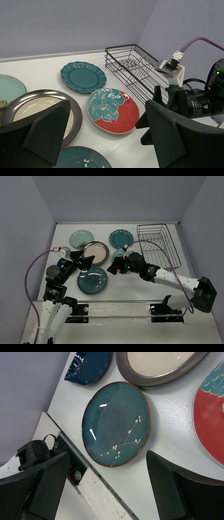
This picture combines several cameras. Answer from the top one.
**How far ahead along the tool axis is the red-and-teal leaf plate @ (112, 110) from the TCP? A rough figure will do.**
18cm

